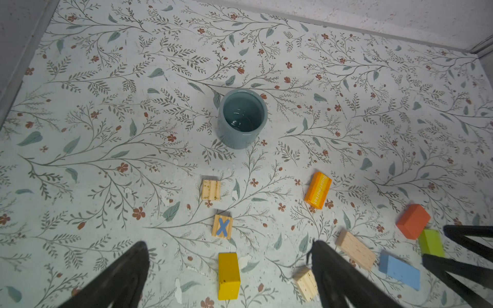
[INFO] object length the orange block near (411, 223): 0.06 m
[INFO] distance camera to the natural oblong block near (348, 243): 0.29 m
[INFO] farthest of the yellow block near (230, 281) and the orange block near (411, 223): the orange block
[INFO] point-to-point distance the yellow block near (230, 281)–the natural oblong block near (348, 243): 0.21 m
